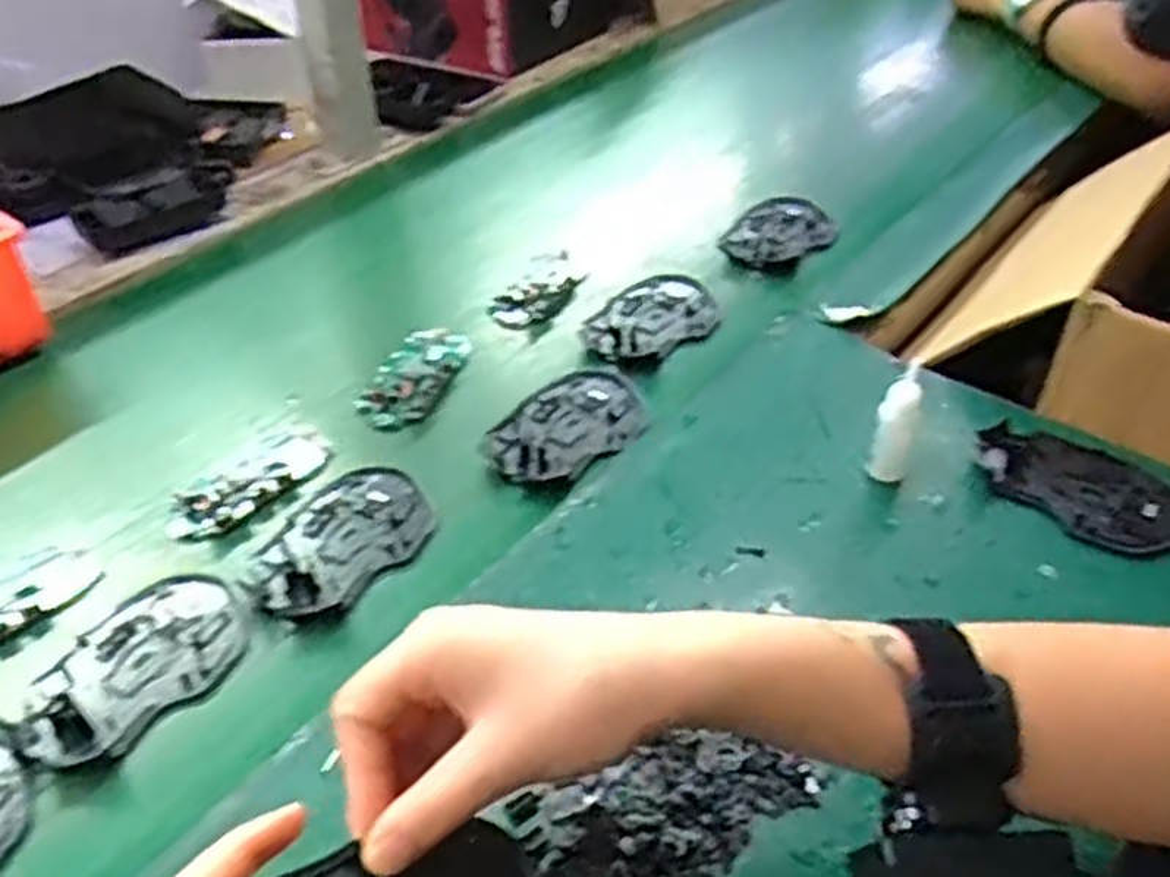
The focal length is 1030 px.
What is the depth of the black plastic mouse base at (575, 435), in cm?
62.3
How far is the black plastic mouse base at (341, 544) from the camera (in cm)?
54.8
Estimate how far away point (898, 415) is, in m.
0.557
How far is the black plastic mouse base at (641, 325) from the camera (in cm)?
71.3
